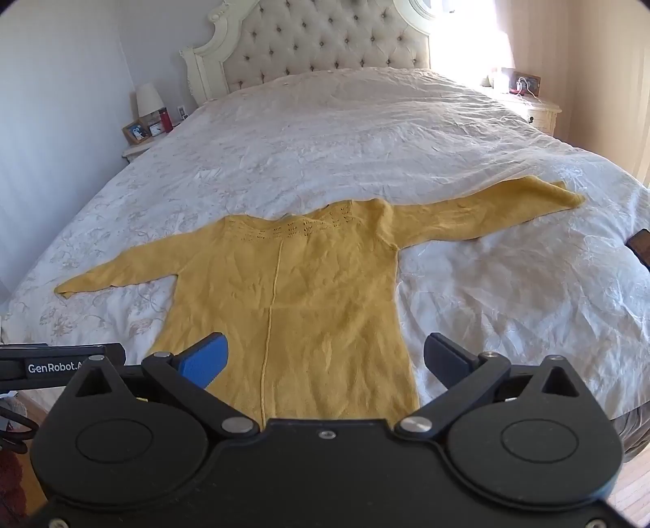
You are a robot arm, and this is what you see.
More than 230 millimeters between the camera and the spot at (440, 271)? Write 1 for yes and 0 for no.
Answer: 1
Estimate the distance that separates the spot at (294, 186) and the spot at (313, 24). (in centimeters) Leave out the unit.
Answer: 139.5
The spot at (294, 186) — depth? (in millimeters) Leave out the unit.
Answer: 713
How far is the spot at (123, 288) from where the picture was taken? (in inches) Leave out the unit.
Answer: 21.2
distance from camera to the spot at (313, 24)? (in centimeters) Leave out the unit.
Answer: 136.3
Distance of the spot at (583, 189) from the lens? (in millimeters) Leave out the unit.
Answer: 419
